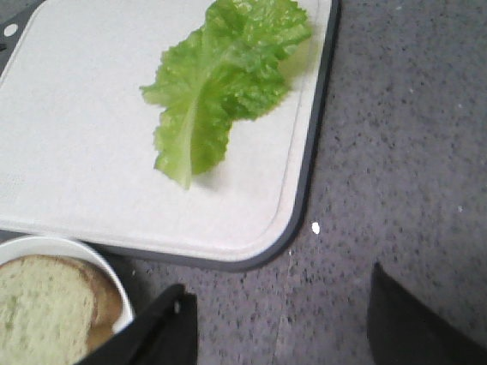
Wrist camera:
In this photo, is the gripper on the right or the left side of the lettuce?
right
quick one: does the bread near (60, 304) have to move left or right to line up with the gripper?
right
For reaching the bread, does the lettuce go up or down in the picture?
down
